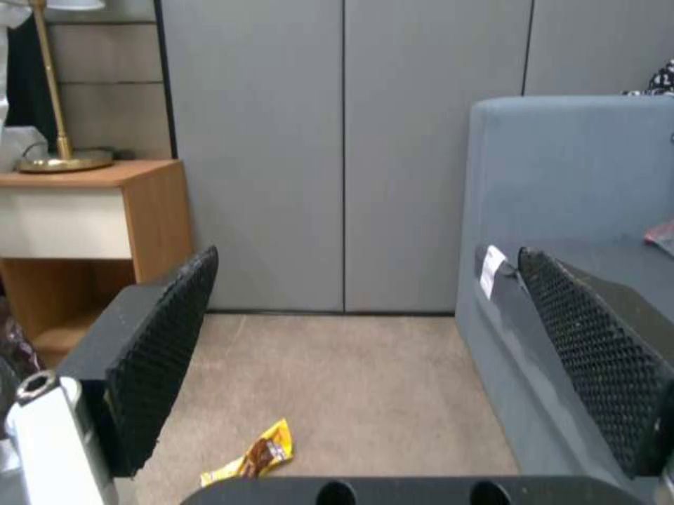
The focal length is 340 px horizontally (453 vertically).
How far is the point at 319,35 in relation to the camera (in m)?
1.003

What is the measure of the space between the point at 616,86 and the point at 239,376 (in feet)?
4.150

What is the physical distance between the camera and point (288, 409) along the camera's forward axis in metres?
0.897

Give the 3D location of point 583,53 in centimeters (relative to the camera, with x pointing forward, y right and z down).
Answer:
(95.7, 69.7, -42.5)

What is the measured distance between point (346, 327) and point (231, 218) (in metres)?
0.492

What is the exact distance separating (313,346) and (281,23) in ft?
2.463

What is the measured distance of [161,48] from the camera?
3.429 ft

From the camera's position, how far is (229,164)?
113.4cm

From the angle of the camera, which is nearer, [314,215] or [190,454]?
[190,454]

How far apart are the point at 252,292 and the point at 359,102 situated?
63.9 centimetres

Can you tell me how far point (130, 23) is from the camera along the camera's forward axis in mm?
1032

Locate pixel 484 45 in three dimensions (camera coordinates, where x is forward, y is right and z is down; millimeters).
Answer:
(972, 420, -448)

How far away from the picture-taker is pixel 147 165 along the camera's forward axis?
1.032 m

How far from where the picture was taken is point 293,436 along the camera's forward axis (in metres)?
0.825

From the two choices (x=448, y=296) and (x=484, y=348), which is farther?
(x=448, y=296)

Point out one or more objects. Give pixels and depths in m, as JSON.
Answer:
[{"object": "yellow wrapper", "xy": [251, 456], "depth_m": 0.721}]

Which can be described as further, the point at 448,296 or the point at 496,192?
the point at 448,296

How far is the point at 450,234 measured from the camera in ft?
3.759
